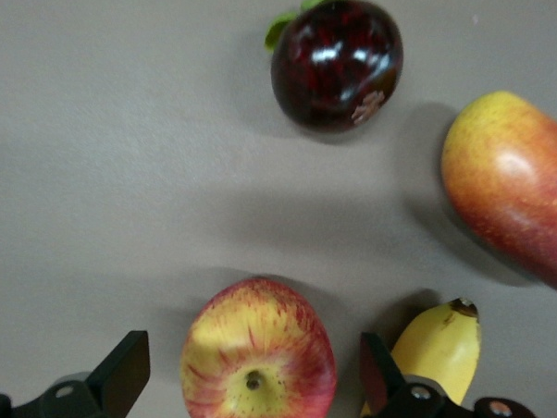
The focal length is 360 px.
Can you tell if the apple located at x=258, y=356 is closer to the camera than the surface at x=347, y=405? yep
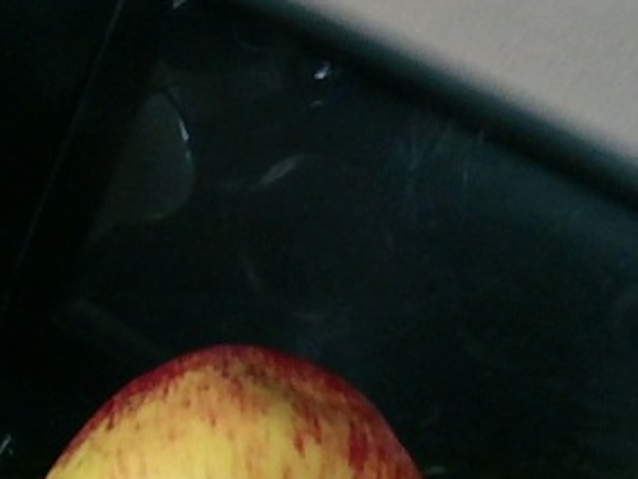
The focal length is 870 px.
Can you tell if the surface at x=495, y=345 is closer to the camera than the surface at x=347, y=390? nope
